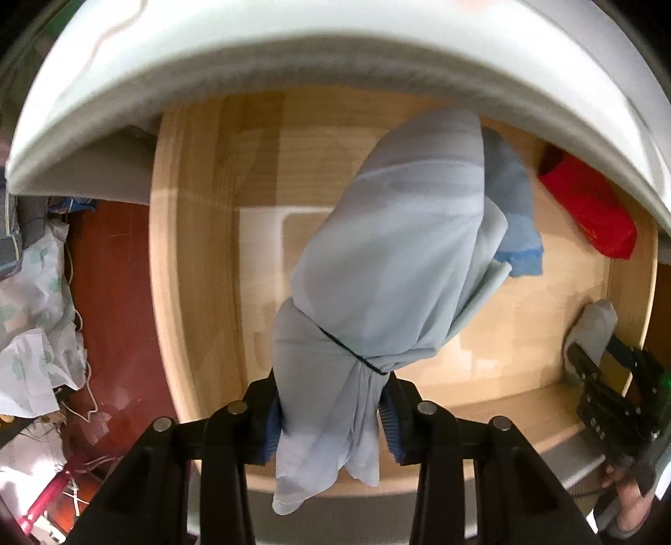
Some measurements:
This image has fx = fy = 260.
Is the point at <336, 296> out past 8 inches from the camera? Answer: No.
Does the wooden drawer at <197, 252> lie farther from the camera than the point at <275, 179>? Answer: No.
I'm trying to figure out if the point at <153, 184> or the point at <521, 379> is closer to the camera. Which? Tell me briefly. Answer: The point at <153, 184>.
